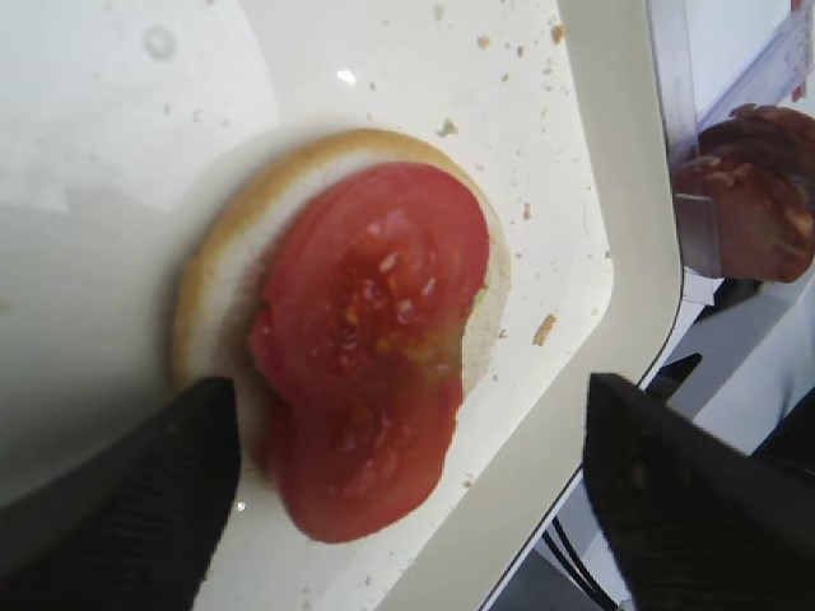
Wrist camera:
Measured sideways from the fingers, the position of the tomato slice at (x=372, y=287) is 0.8cm to the left.
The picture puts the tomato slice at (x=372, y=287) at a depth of 13.0cm.
